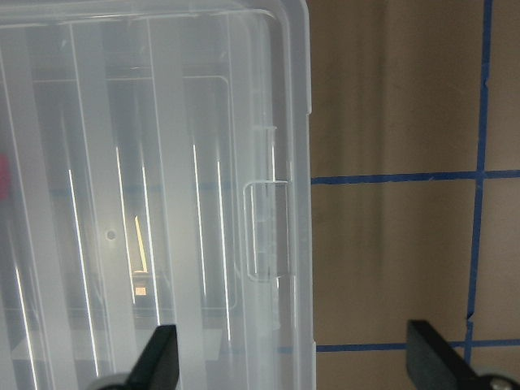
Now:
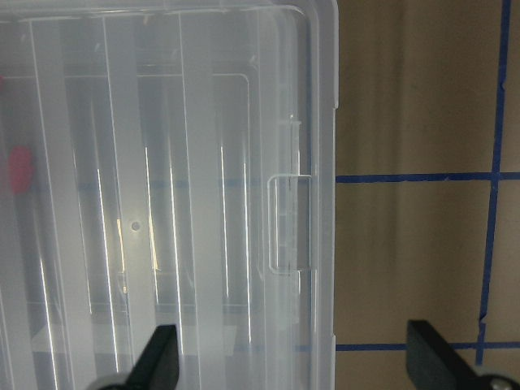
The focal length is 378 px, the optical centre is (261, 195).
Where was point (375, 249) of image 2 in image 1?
[361, 249]
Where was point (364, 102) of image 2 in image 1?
[346, 102]
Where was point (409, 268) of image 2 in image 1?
[395, 268]
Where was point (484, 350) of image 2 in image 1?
[472, 349]
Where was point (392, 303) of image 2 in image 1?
[379, 303]
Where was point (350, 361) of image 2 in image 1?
[338, 362]
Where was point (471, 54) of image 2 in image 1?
[454, 52]
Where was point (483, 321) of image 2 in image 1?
[471, 319]
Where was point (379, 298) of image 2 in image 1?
[366, 298]
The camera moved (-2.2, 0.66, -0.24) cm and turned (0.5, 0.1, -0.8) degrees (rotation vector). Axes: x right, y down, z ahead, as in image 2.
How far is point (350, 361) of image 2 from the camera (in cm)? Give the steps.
In image 1: (338, 362)
Lens distortion: small
Without the rotation = (338, 362) rotated by (-0.5, -0.1, 0.8) degrees = (335, 367)
Shift in x = 335 - 350 = -15 px
Pixels from centre = 335 - 261 = 74 px
Depth = (focal length × move right - pixels from centre × move ahead) / shift = (378 × (-2.2) - 74 × (-0.24)) / (-15) = (-831.6 - (-17.76)) / (-15) = -813.84 / (-15) = 54.3 cm
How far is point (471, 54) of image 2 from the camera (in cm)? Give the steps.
In image 1: (454, 52)
Lens distortion: small
Without the rotation = (454, 52) rotated by (-0.5, -0.1, 0.8) degrees = (454, 59)
Shift in x = 454 - 471 = -17 px
Pixels from centre = 454 - 261 = 193 px
Depth = (focal length × move right - pixels from centre × move ahead) / shift = (378 × (-2.2) - 193 × (-0.24)) / (-17) = (-831.6 - (-46.32)) / (-17) = -785.28 / (-17) = 46.2 cm
